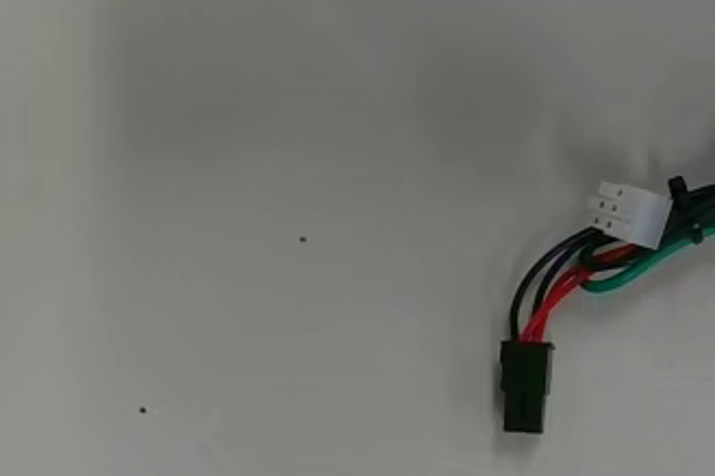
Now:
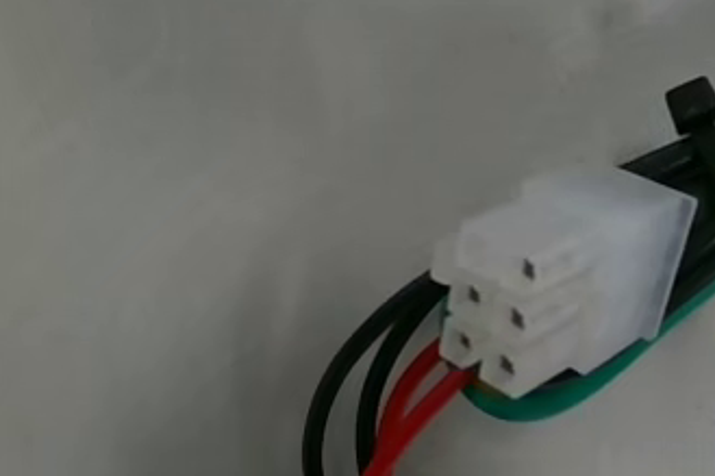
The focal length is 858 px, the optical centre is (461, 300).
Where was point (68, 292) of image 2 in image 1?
[432, 232]
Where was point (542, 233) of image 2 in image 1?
[624, 189]
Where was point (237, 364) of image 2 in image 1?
[490, 272]
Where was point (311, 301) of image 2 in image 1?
[525, 252]
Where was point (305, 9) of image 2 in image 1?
[543, 148]
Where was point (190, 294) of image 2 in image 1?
[478, 241]
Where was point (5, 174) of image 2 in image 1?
[422, 186]
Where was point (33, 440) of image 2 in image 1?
[401, 289]
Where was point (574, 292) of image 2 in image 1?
[631, 207]
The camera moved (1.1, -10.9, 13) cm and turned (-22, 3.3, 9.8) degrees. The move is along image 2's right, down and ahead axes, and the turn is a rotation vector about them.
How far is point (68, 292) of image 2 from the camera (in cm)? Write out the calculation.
In image 1: (432, 232)
Lens distortion: small
Corrected for the turn = (432, 232) rotated by (22, -3.3, -9.8) degrees = (333, -116)
Shift in y = -116 - 292 = -408 px
Pixels from centre = -116 - 300 = -416 px
Depth = (focal length * move down - pixels from centre * move ahead) / shift = (858 * (-10.9) - (-416) * 13) / (-408) = (-9352.2 - (-5408)) / (-408) = -3944.2 / (-408) = 9.7 cm
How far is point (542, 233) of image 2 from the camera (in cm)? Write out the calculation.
In image 1: (624, 189)
Lens distortion: small
Corrected for the turn = (624, 189) rotated by (22, -3.3, -9.8) degrees = (538, -206)
Shift in y = -206 - 233 = -439 px
Pixels from centre = -206 - 300 = -506 px
Depth = (focal length * move down - pixels from centre * move ahead) / shift = (858 * (-10.9) - (-506) * 13) / (-439) = (-9352.2 - (-6578)) / (-439) = -2774.2 / (-439) = 6.3 cm
